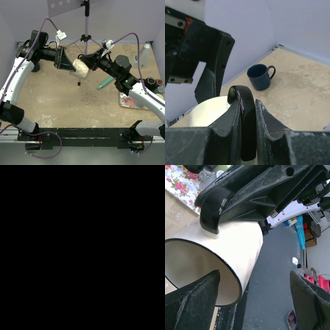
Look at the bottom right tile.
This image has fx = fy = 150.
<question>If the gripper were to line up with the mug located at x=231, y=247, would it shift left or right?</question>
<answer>left</answer>
